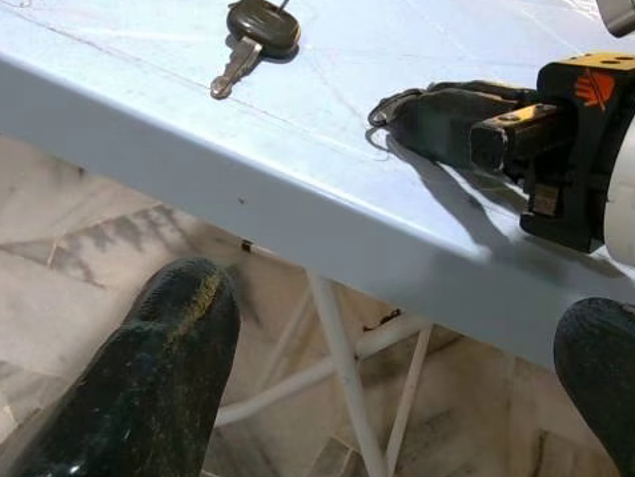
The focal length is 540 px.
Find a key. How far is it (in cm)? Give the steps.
Pixel: (262, 28)
Endpoints: (232, 5), (273, 58)
Size in the image = sqrt((273 - 232)^2 + (58 - 5)^2) = 67 px
Physical size ≈ 3.1 cm
Distance = focal length * physical size / size in the image = 540 * 3.1 / 67 = 25.0 cm
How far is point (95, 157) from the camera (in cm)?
22.1
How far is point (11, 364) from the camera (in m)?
0.84
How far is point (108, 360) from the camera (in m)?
0.07
